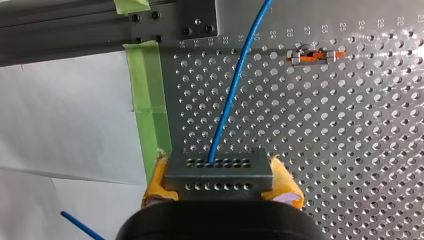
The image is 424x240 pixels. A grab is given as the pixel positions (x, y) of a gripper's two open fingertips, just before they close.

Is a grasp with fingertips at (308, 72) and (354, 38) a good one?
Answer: No

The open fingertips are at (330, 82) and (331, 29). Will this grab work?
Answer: Yes

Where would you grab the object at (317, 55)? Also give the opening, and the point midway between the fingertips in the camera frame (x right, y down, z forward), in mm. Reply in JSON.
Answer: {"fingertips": [[327, 41], [327, 71]], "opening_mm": 36, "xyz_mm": [136, -86, 361]}

